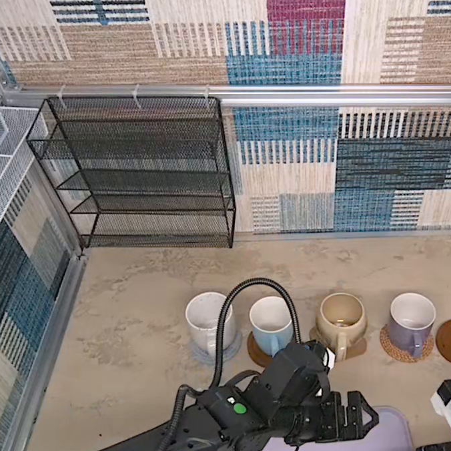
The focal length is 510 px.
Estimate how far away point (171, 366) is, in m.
1.003
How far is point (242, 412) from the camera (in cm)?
58.6
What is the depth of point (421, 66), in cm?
94.4
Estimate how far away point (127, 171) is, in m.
1.111
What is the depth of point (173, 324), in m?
1.072
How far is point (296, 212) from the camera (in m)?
1.218
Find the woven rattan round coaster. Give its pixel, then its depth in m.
(399, 353), 1.012 m
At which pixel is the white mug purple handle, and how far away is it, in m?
(411, 315), 1.015 m
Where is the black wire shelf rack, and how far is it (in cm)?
(126, 171), 111.5 cm
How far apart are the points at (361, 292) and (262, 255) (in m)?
0.251
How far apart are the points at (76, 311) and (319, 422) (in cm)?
67.0
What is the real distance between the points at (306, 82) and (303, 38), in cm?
8.7
